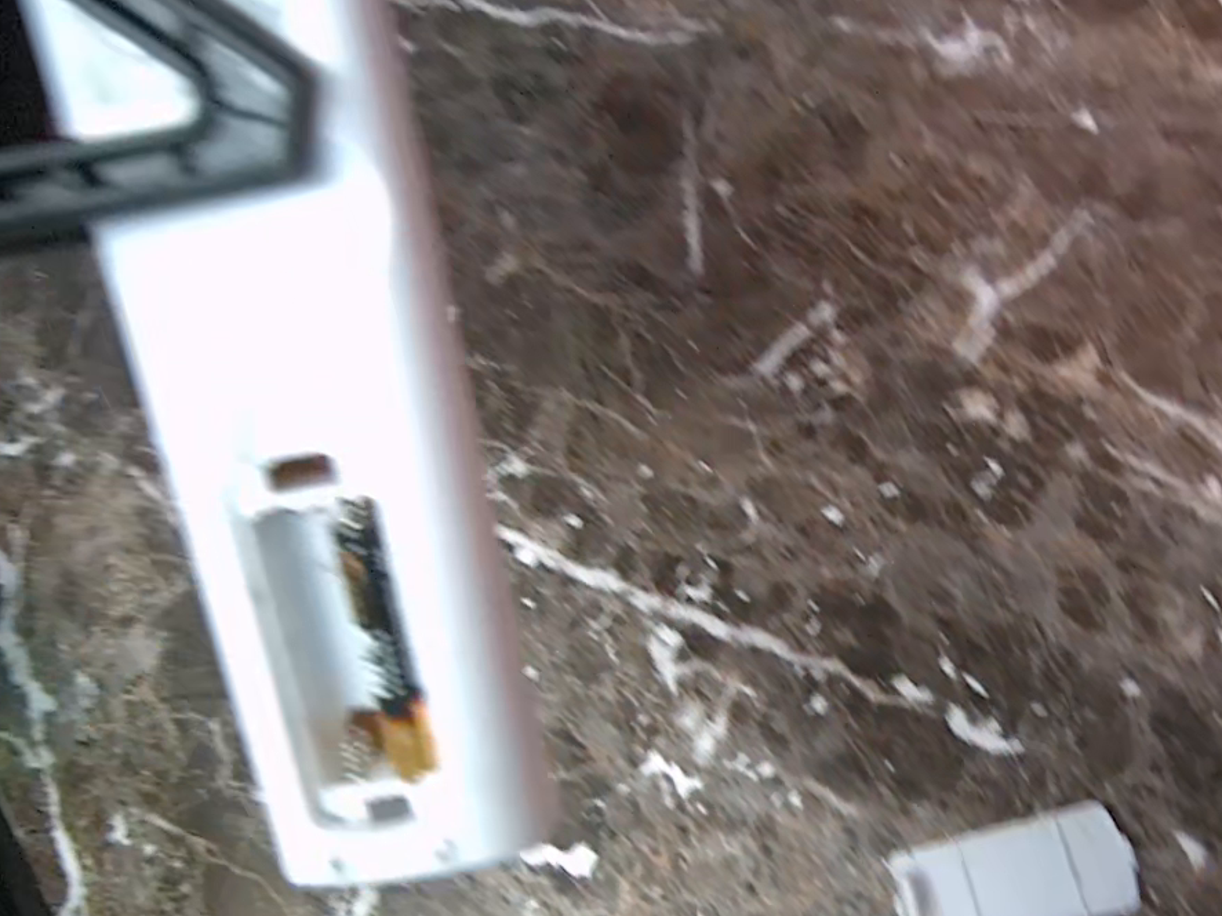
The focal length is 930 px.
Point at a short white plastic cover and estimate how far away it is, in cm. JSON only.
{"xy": [1015, 884], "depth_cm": 24.8}
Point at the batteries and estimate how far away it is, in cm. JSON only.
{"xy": [388, 618], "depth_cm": 15.1}
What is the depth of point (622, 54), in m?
0.44
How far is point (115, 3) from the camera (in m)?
0.12
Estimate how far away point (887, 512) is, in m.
0.31
